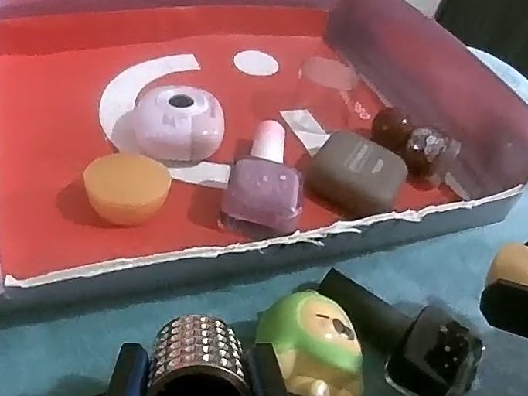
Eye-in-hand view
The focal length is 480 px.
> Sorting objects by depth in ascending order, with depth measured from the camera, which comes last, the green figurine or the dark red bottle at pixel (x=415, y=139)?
the dark red bottle
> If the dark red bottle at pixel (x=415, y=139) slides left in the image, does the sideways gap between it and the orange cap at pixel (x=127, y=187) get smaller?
yes
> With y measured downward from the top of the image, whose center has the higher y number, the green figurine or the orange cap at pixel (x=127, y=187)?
the green figurine
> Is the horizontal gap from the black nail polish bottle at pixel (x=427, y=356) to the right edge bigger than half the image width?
no
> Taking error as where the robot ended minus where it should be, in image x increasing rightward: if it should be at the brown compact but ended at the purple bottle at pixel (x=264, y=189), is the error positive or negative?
negative
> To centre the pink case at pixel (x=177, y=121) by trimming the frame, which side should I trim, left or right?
right
